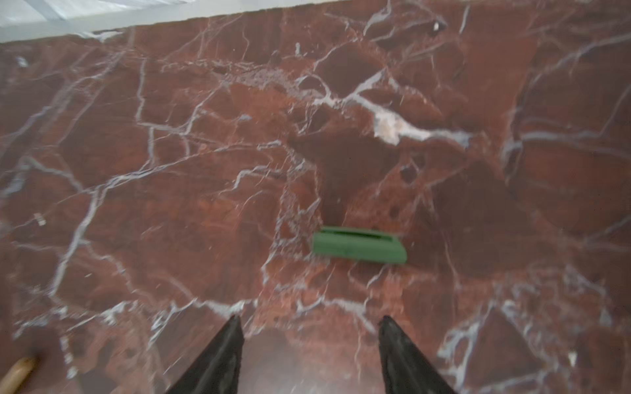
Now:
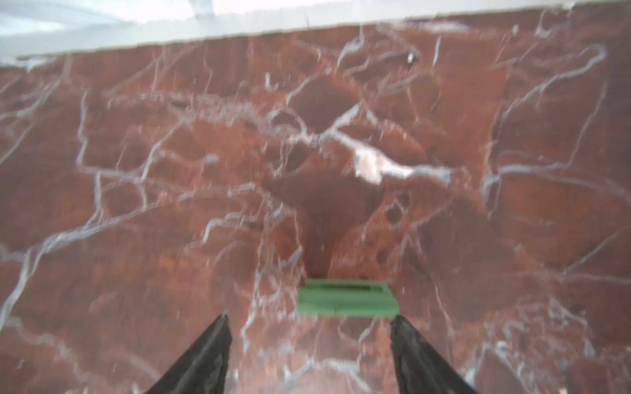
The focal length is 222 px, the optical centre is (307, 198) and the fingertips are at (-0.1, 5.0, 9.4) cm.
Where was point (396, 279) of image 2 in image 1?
[407, 233]
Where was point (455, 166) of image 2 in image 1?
[474, 131]
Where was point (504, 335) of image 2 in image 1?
[512, 295]
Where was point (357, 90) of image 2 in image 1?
[381, 58]
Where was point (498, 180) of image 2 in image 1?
[519, 146]
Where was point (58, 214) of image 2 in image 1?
[120, 159]
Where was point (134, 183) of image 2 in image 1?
[180, 136]
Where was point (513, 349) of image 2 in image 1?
[521, 309]
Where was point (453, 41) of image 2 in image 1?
[482, 9]
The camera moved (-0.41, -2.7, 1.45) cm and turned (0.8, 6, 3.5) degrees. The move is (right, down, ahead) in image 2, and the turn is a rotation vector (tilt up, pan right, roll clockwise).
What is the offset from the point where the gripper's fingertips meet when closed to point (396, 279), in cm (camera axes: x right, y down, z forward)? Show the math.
Same point in image 1: (407, 233)
Lens distortion: small
Without the rotation = (407, 233) rotated by (-0.8, -6, -3.5) degrees = (382, 229)
Shift in y = 229 − 279 = -50 px
Pixels from centre = 229 − 198 = 31 px
Depth = (focal length × move down − pixels from centre × move ahead) ÷ shift = (222 × (-2.7) − 31 × 1.45) ÷ (-50) = (-599.4 − 44.95) ÷ (-50) = -644.35 ÷ (-50) = 12.9 cm
Right of the camera ≈ 5.2 cm
Down from the camera ≈ 4.4 cm
From the fingertips = (right, down, depth) − fingertips = (5.2, 4.4, 12.9) − (-0.1, 5.0, 9.4) = (5.3, -0.6, 3.5) cm
Between the fingers? no
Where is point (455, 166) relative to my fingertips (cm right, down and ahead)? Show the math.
Same point in image 1: (474, 131)
Lens distortion: small
Without the rotation = (474, 131) rotated by (-0.8, -6, -3.5) degrees = (436, 130)
Shift in y = 130 − 166 = -36 px
Pixels from centre = 130 − 198 = -68 px
Depth = (focal length × move down − pixels from centre × move ahead) ÷ shift = (222 × (-2.7) − (-68) × 1.45) ÷ (-36) = (-599.4 − (-98.6)) ÷ (-36) = -500.8 ÷ (-36) = 13.9 cm
Right of the camera = (x − centre x) × depth ÷ focal length = (455 − 307) × 13.9 ÷ 222 = 9.3 cm
Down from the camera = (y − centre y) × depth ÷ focal length = (166 − 198) × 13.9 ÷ 222 = -2.0 cm
From the fingertips = (right, down, depth) − fingertips = (9.3, -2.0, 13.9) − (-0.1, 5.0, 9.4) = (9.4, -7.0, 4.5) cm
Between the fingers? no
